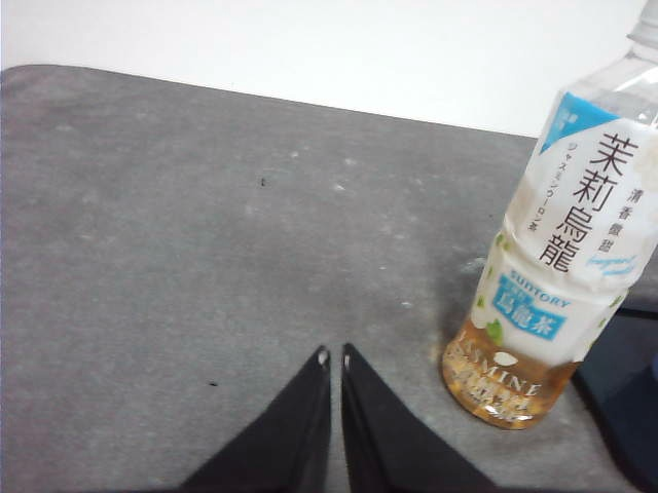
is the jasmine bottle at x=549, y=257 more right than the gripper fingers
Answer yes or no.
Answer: Yes
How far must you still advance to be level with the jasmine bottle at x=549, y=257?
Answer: 8.4 cm.
